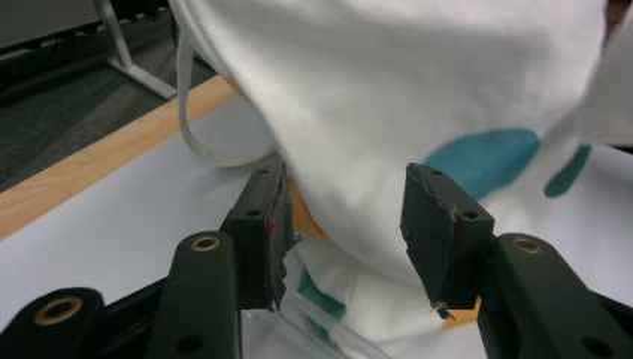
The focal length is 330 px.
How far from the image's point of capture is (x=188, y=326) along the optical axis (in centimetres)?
5.1

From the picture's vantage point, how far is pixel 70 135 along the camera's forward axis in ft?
4.052

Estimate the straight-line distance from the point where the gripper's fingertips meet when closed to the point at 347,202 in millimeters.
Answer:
49

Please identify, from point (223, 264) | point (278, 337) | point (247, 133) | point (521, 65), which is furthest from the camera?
point (247, 133)

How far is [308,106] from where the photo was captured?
159mm

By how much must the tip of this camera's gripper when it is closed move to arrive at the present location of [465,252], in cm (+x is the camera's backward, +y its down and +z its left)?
(3.8, 0.9, -2.5)

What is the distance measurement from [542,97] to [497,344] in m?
0.138

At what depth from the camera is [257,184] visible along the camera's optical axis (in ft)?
0.312

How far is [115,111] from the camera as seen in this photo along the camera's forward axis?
4.432 feet

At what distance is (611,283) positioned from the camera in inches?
10.49

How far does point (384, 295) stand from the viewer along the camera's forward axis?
0.702 feet

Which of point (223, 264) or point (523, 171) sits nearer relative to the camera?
point (223, 264)

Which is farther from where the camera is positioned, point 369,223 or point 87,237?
point 87,237

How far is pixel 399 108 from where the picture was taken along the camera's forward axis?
163mm

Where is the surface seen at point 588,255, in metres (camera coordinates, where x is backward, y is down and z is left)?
(-0.284, 0.066, -0.241)

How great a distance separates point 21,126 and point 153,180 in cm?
138.2

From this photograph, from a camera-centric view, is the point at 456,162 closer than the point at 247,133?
Yes

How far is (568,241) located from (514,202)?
5.49 inches

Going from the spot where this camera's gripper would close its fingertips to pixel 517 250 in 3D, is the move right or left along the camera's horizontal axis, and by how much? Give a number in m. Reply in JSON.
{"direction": "right", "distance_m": 0.033}

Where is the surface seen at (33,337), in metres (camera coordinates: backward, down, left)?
(-0.049, 0.024, 0.043)

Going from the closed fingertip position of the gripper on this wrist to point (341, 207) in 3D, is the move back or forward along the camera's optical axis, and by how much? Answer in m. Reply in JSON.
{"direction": "forward", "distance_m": 0.049}

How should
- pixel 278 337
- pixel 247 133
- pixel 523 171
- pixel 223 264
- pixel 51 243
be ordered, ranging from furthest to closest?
1. pixel 247 133
2. pixel 51 243
3. pixel 278 337
4. pixel 523 171
5. pixel 223 264

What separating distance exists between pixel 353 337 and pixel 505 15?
195 millimetres

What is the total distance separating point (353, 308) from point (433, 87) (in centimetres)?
14.4

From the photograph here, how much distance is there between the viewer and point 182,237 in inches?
10.62

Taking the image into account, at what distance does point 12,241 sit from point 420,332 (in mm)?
316

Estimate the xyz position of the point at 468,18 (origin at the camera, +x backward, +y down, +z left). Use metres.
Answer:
(-0.143, -0.071, -0.067)
